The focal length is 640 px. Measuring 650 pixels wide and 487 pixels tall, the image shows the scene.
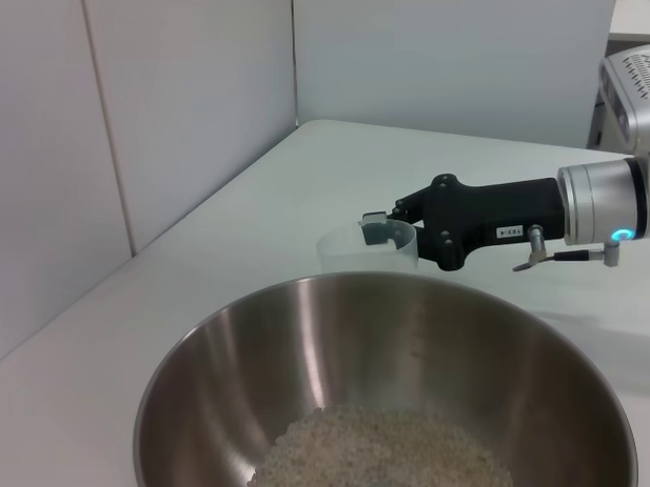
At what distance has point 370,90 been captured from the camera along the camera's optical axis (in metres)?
0.86

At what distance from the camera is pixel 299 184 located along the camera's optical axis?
2.337 ft

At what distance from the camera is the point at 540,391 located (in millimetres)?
355

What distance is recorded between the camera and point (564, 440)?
0.34 m

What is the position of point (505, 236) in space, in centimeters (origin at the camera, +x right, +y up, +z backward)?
(12.5, 0.5, -44.8)

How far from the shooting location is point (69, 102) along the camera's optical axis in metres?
0.48

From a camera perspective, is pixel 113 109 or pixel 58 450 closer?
pixel 58 450

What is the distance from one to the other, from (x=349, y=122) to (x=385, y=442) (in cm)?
56.9

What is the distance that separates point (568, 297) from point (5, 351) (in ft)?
1.41

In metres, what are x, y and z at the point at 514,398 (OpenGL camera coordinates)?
(0.108, -0.089, -0.369)

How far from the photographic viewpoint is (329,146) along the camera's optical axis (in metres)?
0.81

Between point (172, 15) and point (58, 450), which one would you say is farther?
point (172, 15)

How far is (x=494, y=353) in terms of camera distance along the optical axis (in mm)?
381

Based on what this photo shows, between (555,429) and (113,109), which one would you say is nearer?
(555,429)

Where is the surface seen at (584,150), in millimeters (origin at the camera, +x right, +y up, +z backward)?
(305, 109, -766)

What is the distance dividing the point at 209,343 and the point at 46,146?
214 mm

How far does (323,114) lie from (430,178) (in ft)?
0.79

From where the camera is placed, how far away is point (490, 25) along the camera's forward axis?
2.586ft

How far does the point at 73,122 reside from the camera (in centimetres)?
48.6

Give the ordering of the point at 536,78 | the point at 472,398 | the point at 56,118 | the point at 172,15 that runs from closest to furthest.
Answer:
the point at 472,398 < the point at 56,118 < the point at 172,15 < the point at 536,78

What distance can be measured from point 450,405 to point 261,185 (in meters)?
0.39

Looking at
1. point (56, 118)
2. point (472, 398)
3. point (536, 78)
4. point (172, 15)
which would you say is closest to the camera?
point (472, 398)

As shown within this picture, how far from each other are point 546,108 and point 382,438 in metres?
0.58
